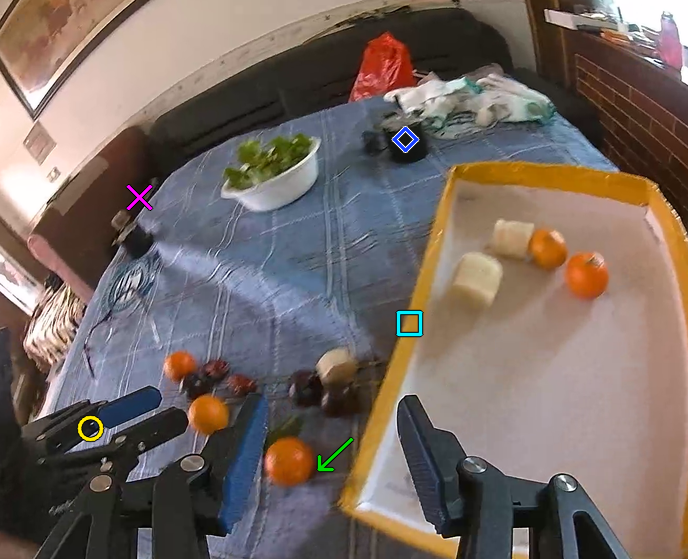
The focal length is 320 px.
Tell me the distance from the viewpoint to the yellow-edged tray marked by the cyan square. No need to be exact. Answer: I'd say 21 centimetres.
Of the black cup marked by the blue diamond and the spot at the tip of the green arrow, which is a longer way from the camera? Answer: Probably the black cup marked by the blue diamond.
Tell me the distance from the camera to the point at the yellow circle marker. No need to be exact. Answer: Approximately 16 centimetres.
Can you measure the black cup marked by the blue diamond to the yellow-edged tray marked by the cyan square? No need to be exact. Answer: Around 28 centimetres, point to point.
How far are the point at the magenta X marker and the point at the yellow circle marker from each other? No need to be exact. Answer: Best guess: 172 centimetres.
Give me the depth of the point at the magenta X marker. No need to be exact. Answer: Approximately 149 centimetres.
